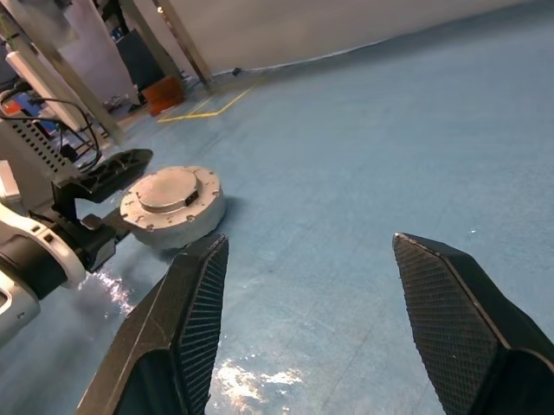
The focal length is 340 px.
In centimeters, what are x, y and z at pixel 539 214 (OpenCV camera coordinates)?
(17.3, 0.5, 21.9)

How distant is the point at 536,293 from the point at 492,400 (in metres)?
0.157

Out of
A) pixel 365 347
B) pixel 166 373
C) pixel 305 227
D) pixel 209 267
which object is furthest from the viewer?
pixel 305 227

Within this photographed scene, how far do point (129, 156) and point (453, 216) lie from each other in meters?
0.268

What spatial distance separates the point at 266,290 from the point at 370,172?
155 millimetres

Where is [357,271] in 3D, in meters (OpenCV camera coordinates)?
(0.062, 0.046, 0.249)

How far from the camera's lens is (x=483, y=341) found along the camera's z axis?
62mm

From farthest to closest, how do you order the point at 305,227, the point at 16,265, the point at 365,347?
the point at 305,227, the point at 16,265, the point at 365,347

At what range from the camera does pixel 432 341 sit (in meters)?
0.081

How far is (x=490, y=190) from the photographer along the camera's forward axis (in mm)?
251

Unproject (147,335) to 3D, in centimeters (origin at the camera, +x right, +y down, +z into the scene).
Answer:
(-2.3, 2.4, 6.3)

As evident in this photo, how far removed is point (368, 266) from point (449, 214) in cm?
7.1

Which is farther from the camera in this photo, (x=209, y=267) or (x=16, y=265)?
(x=16, y=265)

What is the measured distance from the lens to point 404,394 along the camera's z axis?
173 mm

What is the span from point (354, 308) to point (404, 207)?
3.94 inches

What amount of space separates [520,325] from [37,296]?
0.995 ft

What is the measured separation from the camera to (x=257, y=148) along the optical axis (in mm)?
512

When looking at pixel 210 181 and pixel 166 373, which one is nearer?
pixel 166 373

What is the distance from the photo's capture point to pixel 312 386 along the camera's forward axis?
19.8 cm

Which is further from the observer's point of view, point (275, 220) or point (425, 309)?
point (275, 220)

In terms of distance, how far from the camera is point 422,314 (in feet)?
0.281

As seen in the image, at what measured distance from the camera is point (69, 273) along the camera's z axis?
272 mm

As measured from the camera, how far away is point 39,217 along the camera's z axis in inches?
11.10
